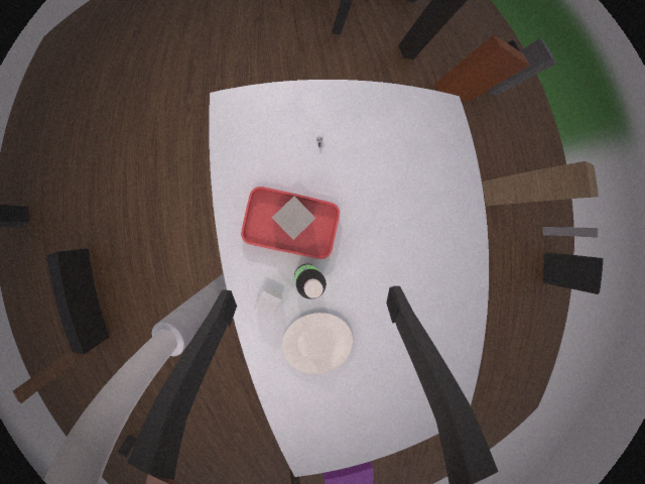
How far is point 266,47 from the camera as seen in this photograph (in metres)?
1.294

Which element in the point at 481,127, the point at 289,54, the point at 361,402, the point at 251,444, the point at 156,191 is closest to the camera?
the point at 361,402

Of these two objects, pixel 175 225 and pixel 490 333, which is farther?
pixel 490 333

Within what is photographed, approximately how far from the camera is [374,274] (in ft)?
1.651

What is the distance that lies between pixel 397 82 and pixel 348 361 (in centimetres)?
195.4

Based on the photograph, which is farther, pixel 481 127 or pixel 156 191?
pixel 481 127

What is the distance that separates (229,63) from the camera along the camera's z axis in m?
1.256

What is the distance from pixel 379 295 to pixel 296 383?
29.7 centimetres

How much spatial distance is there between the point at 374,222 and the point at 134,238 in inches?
62.96

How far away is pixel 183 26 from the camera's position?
44.57 inches

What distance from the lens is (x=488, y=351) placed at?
5.903ft

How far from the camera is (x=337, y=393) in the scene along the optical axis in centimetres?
50.5

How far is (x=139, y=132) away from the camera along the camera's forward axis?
117.3cm

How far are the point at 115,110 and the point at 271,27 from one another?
1.478m

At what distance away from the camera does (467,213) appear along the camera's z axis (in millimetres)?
544

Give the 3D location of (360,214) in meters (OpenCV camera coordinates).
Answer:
(0.082, -0.060, 0.491)

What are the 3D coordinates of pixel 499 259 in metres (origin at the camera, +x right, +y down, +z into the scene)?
(1.704, 0.170, 1.738)
